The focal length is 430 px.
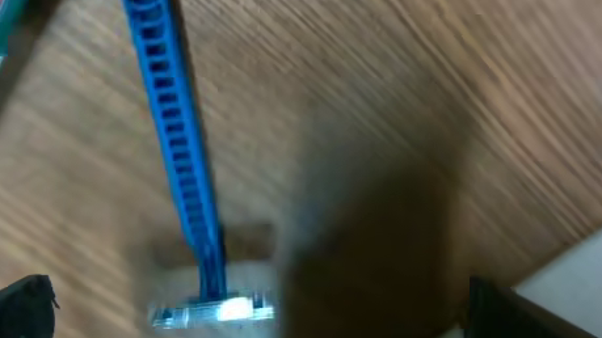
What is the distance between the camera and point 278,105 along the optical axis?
12.5 cm

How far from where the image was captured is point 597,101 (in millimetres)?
135

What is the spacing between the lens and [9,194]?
130 mm

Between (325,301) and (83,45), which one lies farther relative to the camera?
(325,301)

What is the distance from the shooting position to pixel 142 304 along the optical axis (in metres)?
0.16

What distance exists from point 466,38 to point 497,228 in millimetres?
70

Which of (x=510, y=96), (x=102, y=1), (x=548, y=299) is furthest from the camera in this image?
(x=548, y=299)

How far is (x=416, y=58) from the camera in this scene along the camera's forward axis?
0.403 feet

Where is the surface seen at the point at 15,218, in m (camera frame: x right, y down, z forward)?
(-0.096, 0.017, 0.135)

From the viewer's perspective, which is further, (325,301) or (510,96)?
(325,301)

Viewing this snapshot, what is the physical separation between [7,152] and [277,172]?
8.4 cm

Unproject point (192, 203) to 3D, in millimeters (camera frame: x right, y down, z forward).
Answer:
(-34, 11, 130)

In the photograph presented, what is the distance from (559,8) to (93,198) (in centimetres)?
14.9

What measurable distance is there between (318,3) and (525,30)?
0.193 ft

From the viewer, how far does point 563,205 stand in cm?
15.3

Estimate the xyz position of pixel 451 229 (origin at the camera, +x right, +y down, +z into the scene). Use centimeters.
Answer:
(5.2, 2.1, 15.4)

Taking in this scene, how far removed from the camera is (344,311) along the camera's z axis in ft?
0.55

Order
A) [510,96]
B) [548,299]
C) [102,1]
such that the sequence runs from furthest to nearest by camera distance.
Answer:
[548,299] → [510,96] → [102,1]

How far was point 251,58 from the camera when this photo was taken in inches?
4.63

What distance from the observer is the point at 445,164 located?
0.14m

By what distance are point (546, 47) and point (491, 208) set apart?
0.06 metres

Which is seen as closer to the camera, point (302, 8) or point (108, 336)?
point (302, 8)

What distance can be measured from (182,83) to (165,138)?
17mm
